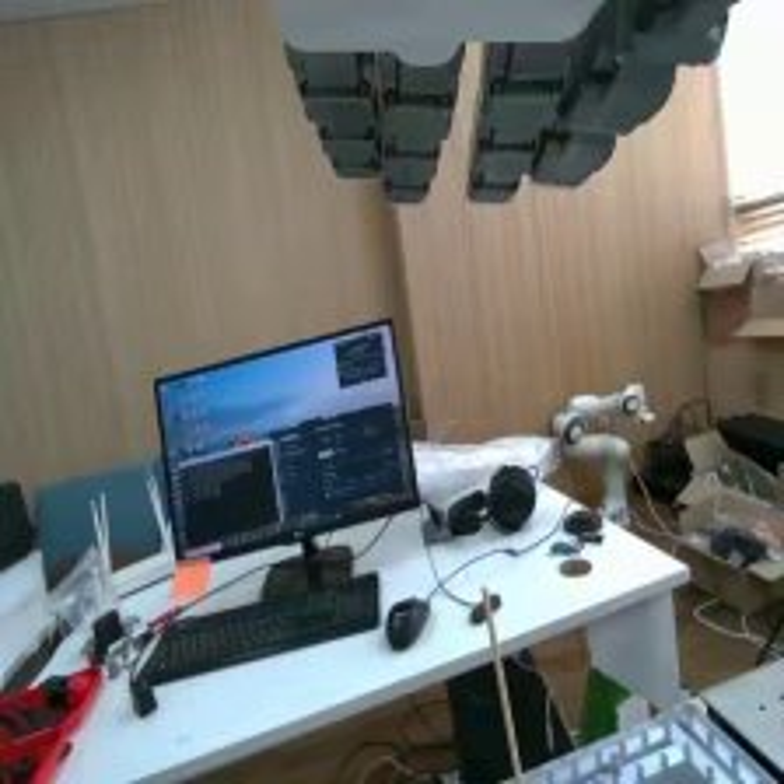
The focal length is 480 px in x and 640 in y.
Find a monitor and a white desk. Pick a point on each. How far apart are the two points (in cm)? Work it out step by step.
Monitor: pixel (292, 439), depth ≈ 107.5 cm
White desk: pixel (533, 586), depth ≈ 87.3 cm
Gap across the image ≈ 51.9 cm
Depth gap = 107.5 - 87.3 = 20.2 cm
Distance = sqrt(gap across the image^2 + depth gap^2) = sqrt(51.9^2 + 20.2^2) = 55.7 cm
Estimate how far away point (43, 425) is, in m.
2.510
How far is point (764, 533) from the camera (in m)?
1.901
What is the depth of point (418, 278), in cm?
266.4
